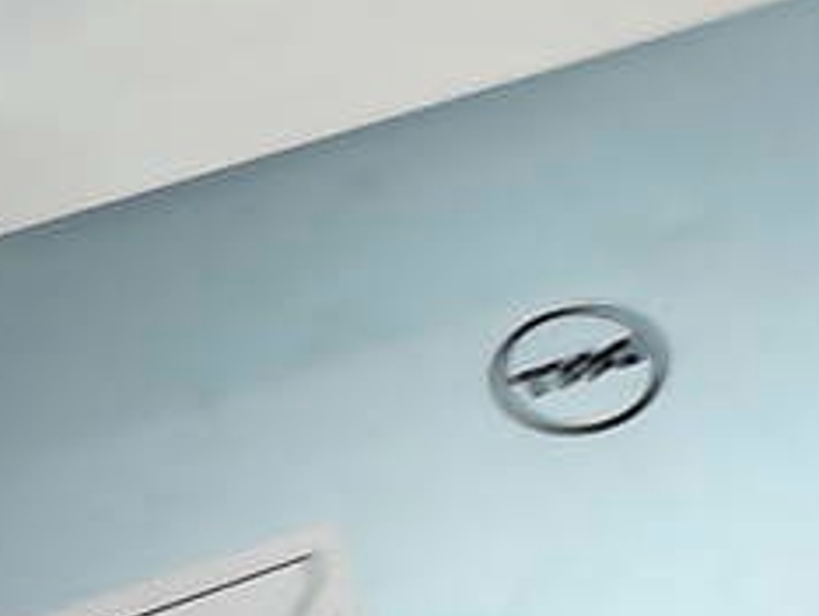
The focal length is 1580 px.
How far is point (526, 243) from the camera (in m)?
0.405
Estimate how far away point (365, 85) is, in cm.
50.2
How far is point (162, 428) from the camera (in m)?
0.372
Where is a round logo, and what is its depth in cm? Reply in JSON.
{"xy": [575, 369], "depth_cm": 37.1}
